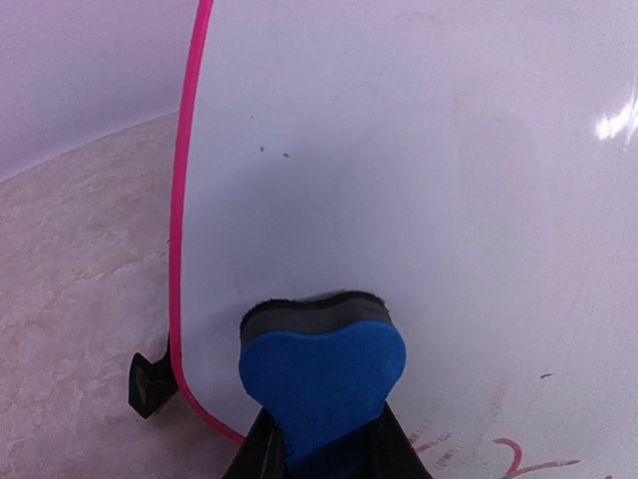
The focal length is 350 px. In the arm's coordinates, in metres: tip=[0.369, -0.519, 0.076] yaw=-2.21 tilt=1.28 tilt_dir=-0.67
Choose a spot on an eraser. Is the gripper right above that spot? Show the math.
Eraser: at (321, 374)
Spot straight below the gripper: (324, 414)
Offset right in the picture ≈ -0.003 m
Offset up in the picture ≈ 0.002 m
Picture right, in the arm's axes = (cos(yaw), sin(yaw)) = (cos(-2.21), sin(-2.21)) = (-0.597, -0.803)
Picture up, in the arm's axes = (-sin(yaw), cos(yaw)) = (0.803, -0.597)
Move = offset right · picture right + offset up · picture up = -0.003 · (-0.597, -0.803) + 0.002 · (0.803, -0.597) = (0.003, 0.001) m
Goal = tip + move = (0.369, -0.519) + (0.003, 0.001) = (0.372, -0.518) m
Distance to move = √(0.003² + 0.001²) = 0.003 m
Lined up (within 0.02 m)? 0.003 < 0.02, so yes
